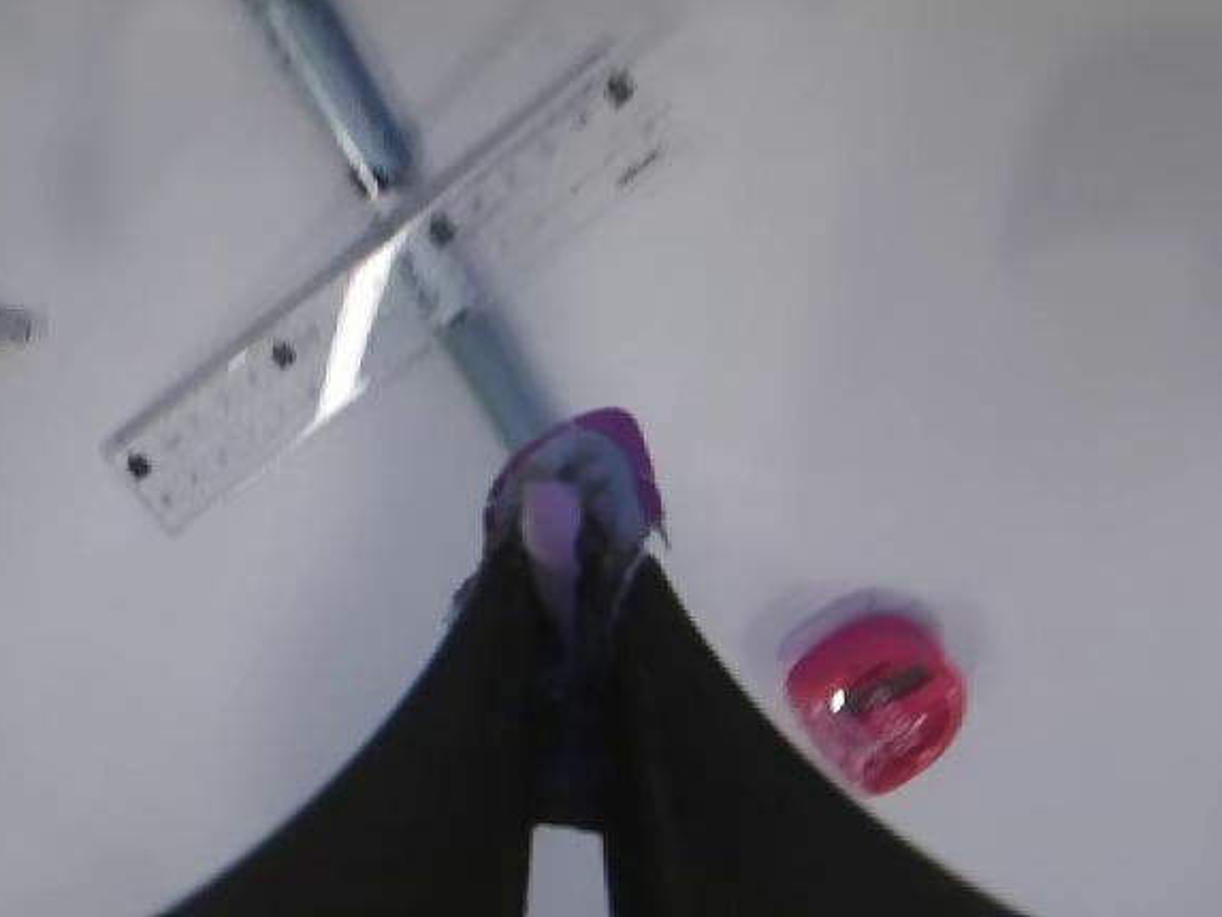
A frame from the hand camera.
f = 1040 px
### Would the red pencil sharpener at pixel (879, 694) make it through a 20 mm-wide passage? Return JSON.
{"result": false}

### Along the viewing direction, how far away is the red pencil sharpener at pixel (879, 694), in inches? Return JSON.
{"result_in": 10.4}

